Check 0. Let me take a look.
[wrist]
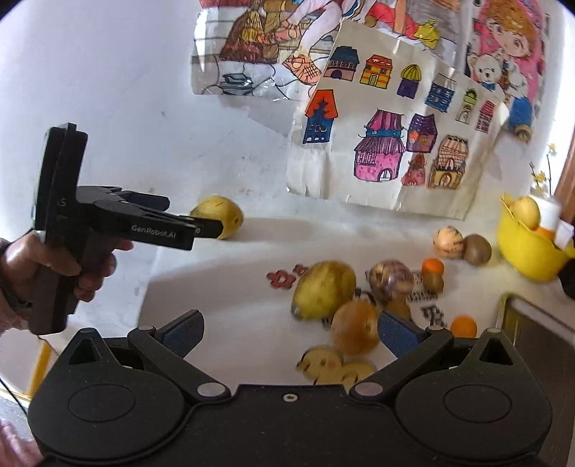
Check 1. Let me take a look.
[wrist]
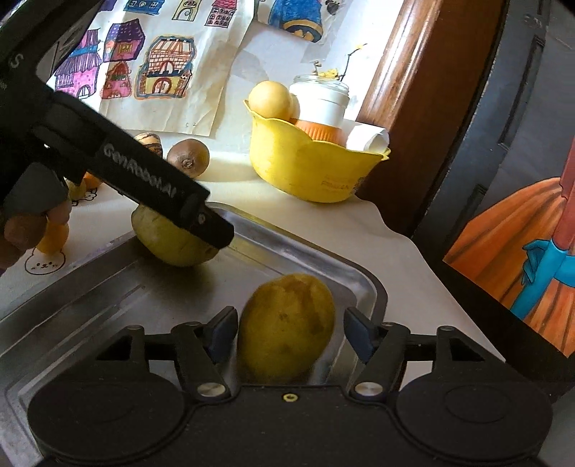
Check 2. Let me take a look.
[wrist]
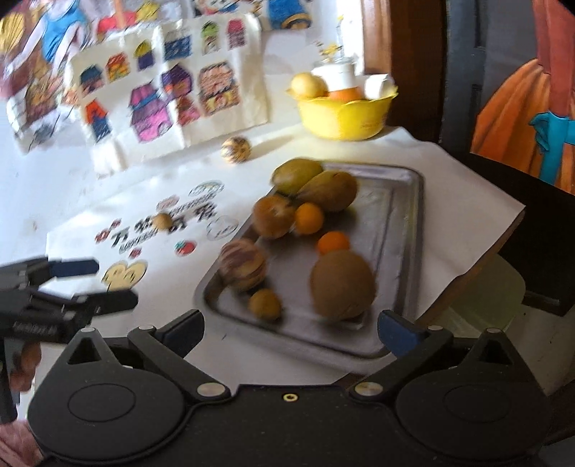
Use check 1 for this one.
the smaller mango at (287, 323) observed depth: 123 mm
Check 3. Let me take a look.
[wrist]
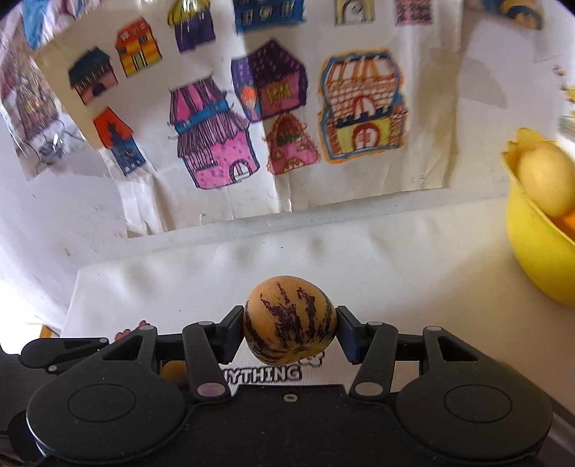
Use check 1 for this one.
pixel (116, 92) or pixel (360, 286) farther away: pixel (116, 92)
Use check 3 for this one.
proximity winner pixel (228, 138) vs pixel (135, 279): pixel (228, 138)
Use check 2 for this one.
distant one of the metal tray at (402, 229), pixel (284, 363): the metal tray at (402, 229)
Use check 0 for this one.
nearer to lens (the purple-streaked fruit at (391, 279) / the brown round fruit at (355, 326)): the brown round fruit
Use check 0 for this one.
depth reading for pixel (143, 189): 354 mm
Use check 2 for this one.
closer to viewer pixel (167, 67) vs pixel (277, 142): pixel (167, 67)
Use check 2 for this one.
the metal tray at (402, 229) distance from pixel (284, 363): 198 mm
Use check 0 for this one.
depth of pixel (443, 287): 324 mm
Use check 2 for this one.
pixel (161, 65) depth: 354 mm
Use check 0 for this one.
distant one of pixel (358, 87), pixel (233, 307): pixel (358, 87)
